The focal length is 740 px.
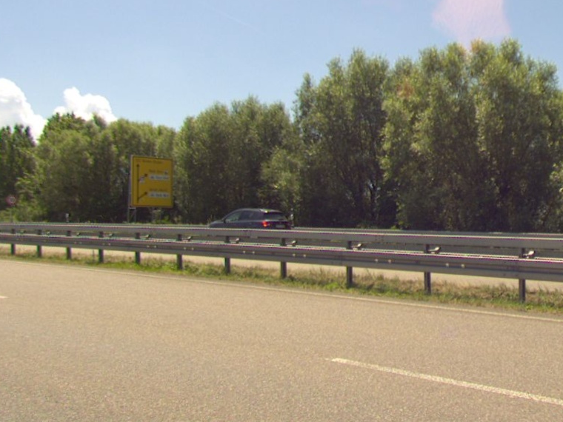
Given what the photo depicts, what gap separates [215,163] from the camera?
51132mm

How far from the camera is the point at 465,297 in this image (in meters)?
12.0

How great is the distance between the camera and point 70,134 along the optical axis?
6649 cm

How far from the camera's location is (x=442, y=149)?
31936 millimetres

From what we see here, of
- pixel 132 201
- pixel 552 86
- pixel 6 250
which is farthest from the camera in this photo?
pixel 132 201

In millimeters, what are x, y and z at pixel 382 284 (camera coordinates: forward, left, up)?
(13991, -1941, -1365)

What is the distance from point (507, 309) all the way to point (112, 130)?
193 ft

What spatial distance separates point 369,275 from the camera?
597 inches

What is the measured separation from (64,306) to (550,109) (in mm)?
24697

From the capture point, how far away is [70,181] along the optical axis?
6339 centimetres

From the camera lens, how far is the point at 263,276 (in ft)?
55.4

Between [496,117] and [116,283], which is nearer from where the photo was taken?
[116,283]

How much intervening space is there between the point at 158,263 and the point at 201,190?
31.3m

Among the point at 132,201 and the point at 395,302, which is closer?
the point at 395,302

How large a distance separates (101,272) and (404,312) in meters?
10.7

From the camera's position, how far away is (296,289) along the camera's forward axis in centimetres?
1398

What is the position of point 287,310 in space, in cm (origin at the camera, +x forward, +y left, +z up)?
(1107, -12, -143)

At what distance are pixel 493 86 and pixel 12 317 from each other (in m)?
24.3

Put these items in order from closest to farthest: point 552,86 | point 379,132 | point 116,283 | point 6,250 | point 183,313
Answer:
1. point 183,313
2. point 116,283
3. point 6,250
4. point 552,86
5. point 379,132

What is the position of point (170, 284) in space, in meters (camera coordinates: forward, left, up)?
(15.62, 2.17, -1.44)

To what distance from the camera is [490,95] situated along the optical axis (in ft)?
101

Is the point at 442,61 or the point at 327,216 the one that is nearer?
the point at 442,61

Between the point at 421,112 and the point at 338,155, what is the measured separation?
611cm
